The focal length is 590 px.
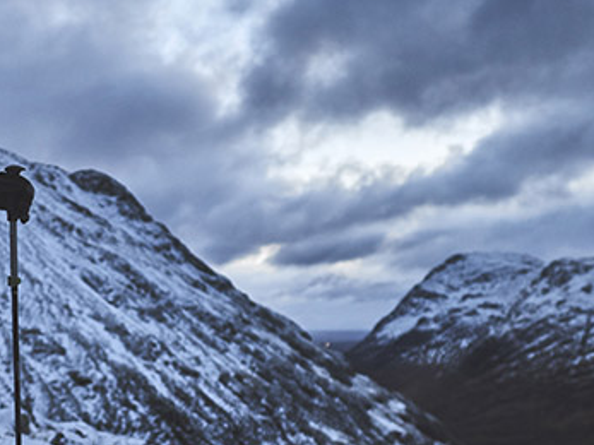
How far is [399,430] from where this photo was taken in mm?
51795

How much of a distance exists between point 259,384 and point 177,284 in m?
12.4

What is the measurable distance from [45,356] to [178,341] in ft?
42.1

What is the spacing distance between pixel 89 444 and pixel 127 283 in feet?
81.3

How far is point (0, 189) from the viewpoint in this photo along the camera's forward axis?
2.97 m

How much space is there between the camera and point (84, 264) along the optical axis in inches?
1577

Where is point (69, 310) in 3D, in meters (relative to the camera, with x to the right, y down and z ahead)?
(-13.12, 5.10, 31.53)

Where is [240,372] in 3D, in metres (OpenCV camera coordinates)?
(-4.32, 10.61, 40.83)

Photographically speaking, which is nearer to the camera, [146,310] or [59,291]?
[59,291]

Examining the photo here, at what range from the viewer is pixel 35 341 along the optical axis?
2646cm

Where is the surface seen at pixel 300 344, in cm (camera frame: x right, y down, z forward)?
(-33, 1206, 5784)

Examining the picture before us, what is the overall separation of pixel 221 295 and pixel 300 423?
61.7 ft

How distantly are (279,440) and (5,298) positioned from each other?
18304 millimetres

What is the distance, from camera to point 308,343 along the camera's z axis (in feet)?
199

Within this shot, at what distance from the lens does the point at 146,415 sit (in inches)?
1103

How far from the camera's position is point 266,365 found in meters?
45.5

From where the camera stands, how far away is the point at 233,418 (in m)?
33.8

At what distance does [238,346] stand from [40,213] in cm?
1837

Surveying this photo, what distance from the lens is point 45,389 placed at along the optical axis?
2446 cm
